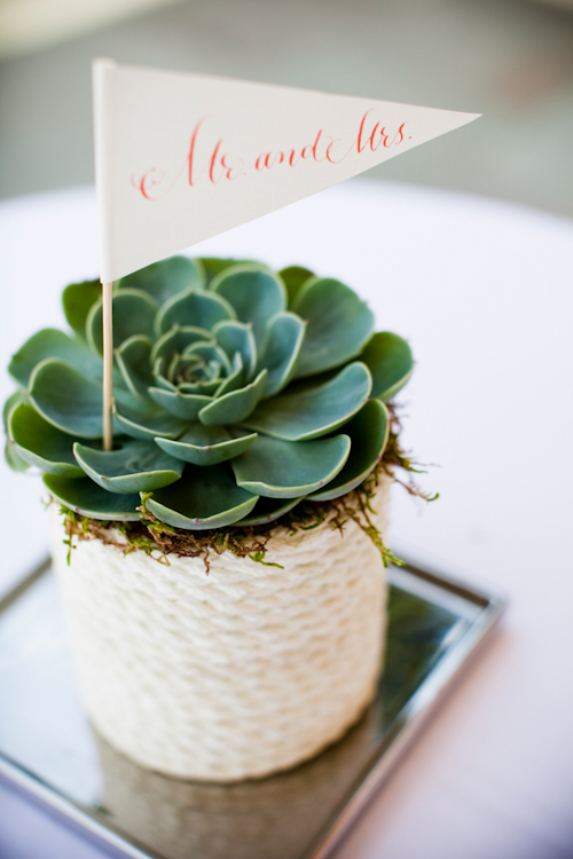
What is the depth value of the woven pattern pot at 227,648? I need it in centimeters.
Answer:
The camera is 40.0 cm from the woven pattern pot at 227,648.
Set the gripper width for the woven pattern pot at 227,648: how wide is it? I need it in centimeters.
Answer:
10.8 cm or so.
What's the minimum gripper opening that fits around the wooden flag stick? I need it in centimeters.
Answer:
Something like 0.3 cm.
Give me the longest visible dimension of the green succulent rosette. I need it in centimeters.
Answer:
Roughly 13.8 cm.
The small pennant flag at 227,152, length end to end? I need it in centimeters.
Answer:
I'd guess 10.9 cm.
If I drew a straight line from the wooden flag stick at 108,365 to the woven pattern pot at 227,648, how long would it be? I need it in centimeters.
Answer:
About 10.4 cm apart.
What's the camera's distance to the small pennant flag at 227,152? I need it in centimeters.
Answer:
It's 33.8 cm away.
